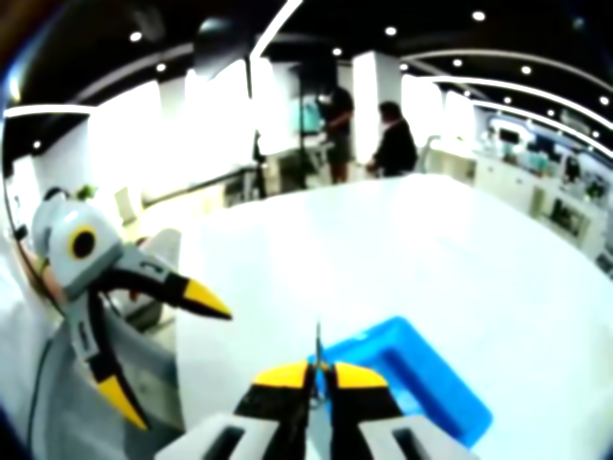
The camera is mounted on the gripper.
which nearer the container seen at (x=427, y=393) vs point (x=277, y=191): the container seen at (x=427, y=393)
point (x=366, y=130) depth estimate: 3.49 meters
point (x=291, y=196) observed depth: 0.76 meters
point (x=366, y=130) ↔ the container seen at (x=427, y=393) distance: 3.94 meters
